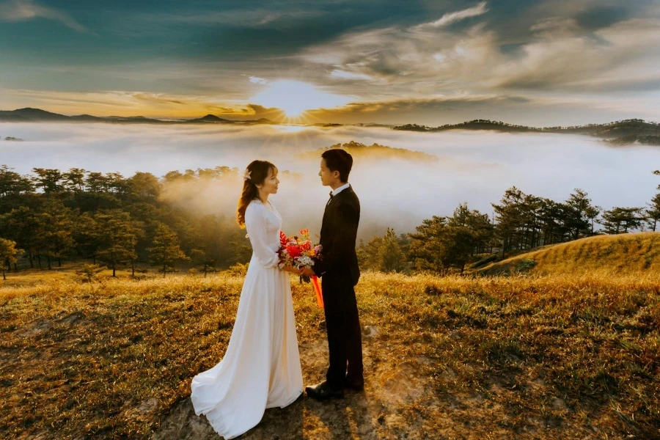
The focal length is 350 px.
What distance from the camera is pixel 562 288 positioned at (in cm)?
889

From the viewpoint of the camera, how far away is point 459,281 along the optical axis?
10898 mm

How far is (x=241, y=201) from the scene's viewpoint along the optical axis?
5129mm

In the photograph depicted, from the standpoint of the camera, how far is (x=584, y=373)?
5.67m

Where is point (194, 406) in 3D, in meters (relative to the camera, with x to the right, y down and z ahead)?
(-2.12, 2.92, 5.47)

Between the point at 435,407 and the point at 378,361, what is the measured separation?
4.83 ft

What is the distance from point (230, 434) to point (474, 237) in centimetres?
6475

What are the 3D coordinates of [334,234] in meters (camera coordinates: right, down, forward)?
(0.06, 0.20, 4.95)

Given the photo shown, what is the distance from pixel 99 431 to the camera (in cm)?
534

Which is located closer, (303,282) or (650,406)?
(650,406)

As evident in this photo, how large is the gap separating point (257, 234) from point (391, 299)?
550 cm

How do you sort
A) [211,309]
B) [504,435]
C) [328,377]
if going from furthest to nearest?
[211,309] > [328,377] > [504,435]

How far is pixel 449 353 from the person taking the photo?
653cm

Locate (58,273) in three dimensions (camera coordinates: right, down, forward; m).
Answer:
(-47.41, 9.40, 61.06)

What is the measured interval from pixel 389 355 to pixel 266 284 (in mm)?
3075

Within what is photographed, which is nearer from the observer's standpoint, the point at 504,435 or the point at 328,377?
the point at 504,435

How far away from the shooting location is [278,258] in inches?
197

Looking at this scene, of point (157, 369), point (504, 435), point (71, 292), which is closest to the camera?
point (504, 435)

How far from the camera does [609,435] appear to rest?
4590mm

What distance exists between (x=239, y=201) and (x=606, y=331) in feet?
23.7

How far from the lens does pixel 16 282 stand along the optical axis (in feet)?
172

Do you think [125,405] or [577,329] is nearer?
[125,405]

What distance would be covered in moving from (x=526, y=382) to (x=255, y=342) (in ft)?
14.4
